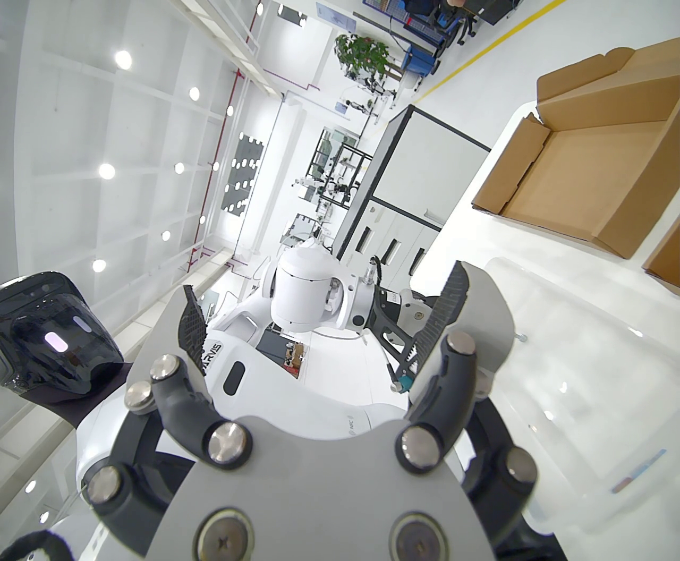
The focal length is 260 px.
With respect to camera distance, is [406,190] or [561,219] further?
[406,190]

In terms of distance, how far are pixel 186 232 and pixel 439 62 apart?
6043 mm

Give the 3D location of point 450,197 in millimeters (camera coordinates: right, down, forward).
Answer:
(531, -339, 1092)

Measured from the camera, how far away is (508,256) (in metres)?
0.505

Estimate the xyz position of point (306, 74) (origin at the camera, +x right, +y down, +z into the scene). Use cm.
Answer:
(-45.7, -417.1, 509.2)

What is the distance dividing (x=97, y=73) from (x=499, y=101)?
404.8 centimetres

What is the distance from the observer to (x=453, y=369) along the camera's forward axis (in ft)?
0.225

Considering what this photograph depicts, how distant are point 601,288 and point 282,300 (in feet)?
1.426

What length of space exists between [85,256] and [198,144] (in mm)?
2654

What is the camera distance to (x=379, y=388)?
2.790 m

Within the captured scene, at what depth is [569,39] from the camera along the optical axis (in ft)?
4.711

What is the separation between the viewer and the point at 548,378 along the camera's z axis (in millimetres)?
343

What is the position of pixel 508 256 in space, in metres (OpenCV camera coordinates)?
(0.367, -0.039, 0.505)

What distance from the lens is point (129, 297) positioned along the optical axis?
4.486 meters

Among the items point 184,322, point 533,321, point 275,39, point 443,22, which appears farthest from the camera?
point 275,39

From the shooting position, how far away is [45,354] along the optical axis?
35.8 centimetres

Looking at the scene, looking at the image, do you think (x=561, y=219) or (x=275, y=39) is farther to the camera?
(x=275, y=39)

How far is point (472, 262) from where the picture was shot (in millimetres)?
610

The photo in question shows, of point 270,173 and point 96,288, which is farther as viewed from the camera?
point 270,173

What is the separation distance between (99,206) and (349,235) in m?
3.920

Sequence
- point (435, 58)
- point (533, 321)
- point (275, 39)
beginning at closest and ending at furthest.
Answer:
point (533, 321), point (435, 58), point (275, 39)

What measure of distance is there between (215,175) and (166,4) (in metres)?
2.974

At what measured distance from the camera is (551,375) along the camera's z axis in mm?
341
